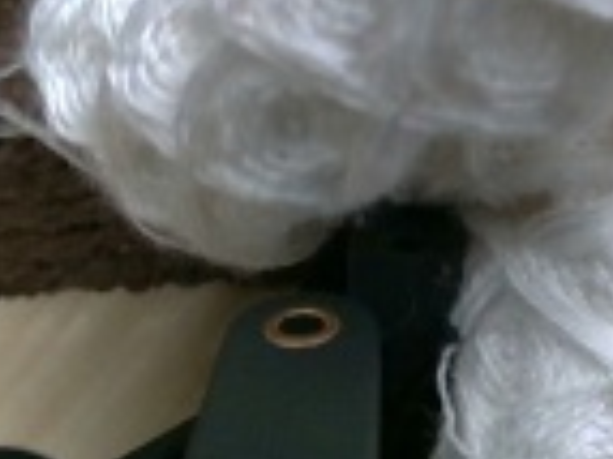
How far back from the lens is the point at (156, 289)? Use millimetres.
184 millimetres
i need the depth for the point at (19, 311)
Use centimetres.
18.4 centimetres
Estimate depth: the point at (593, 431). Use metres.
0.068 metres
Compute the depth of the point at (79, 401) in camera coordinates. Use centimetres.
17.7 centimetres
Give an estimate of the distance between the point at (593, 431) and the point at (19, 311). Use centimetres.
13.7 centimetres
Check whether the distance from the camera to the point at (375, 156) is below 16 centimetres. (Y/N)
Y
